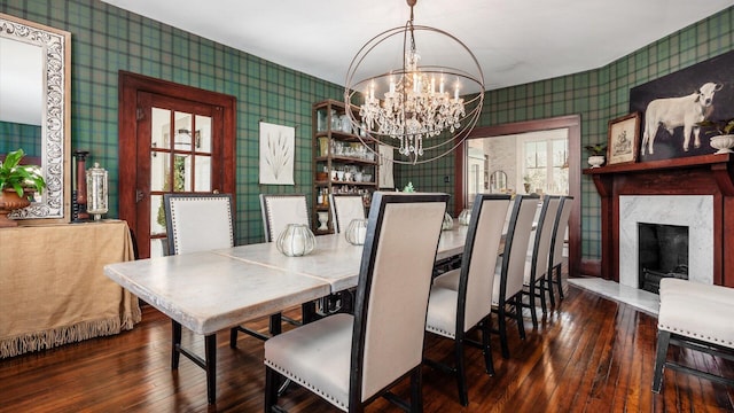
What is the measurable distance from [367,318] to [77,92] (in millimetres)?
3081

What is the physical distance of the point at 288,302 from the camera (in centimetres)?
106

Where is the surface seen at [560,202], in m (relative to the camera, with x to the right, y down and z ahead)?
(1.60, -0.03, 2.92)

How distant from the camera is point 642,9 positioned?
2.97m

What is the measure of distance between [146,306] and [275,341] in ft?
8.00

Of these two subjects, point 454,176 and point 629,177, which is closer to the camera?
point 629,177

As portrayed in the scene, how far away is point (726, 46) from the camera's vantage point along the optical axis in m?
2.99

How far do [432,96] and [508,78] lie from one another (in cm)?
245

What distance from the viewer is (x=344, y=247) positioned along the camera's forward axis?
2.07 meters

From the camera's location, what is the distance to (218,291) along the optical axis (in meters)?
1.08

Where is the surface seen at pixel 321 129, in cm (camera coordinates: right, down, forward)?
(-60, -103, 469)

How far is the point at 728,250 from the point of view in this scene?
2.91m

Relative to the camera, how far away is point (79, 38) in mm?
2764

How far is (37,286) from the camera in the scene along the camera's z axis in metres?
2.27

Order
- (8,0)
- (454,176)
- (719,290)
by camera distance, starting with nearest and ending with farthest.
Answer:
(719,290)
(8,0)
(454,176)

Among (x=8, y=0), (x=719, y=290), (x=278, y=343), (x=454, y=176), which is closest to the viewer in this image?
(x=278, y=343)

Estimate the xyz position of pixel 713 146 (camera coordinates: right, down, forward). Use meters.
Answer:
(2.80, -0.49, 2.85)

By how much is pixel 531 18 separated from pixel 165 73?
3316 millimetres

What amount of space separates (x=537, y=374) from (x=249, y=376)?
1.60 m

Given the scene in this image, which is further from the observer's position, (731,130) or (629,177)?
(629,177)

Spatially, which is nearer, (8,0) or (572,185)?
(8,0)

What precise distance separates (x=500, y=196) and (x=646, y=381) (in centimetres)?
131

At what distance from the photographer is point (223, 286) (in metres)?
1.15
